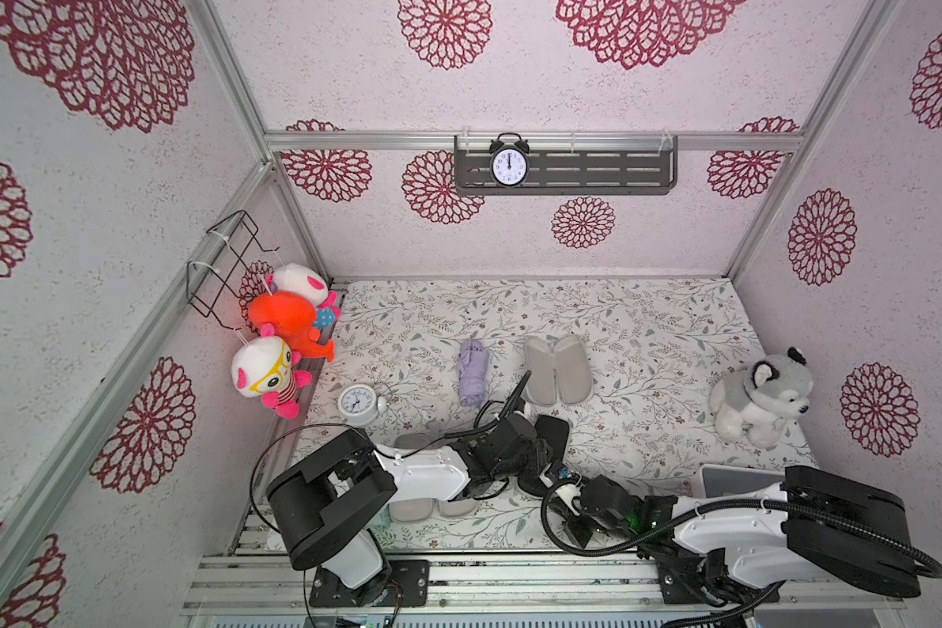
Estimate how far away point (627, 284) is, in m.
1.239
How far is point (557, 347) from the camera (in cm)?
107.7
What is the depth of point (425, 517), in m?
0.825
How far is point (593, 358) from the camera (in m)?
1.069
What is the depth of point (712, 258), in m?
1.247
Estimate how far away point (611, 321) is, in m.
1.146
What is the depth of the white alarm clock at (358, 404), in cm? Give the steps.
Physical span ≈ 10.1 cm
Edges: (343, 388), (374, 419)
Span in the image = √((374 - 343)² + (419 - 388)²) = 44 px
Focal length ≈ 430 px
Depth = focal length · physical span / span in the image = 430 · 10.1 / 44 = 98.7 cm
